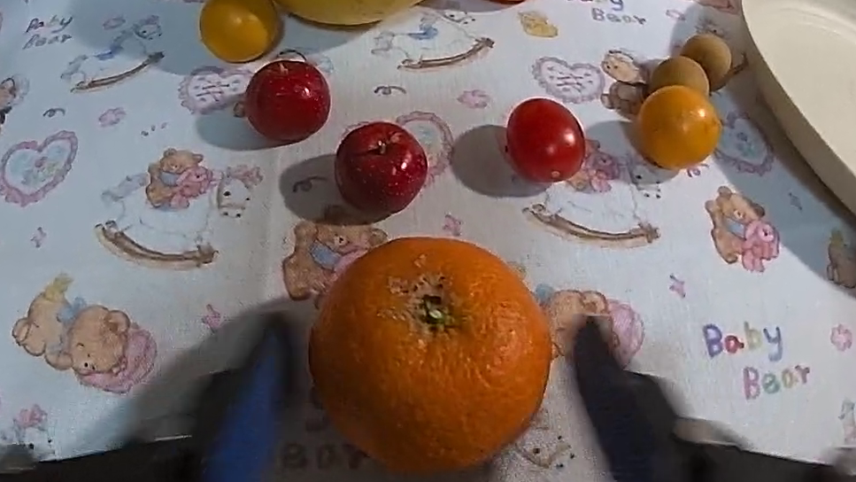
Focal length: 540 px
Dragging a cursor across the photo from the right edge to the left edge, which would it pass first, the small yellow fruit located at (241, 24) or the large orange located at (432, 348)? Answer: The large orange
Suppose a pointer is wrongly resting on the small yellow fruit located at (241, 24) instead of the large orange located at (432, 348). To fix it, should it slide right or left in the picture? Answer: Right
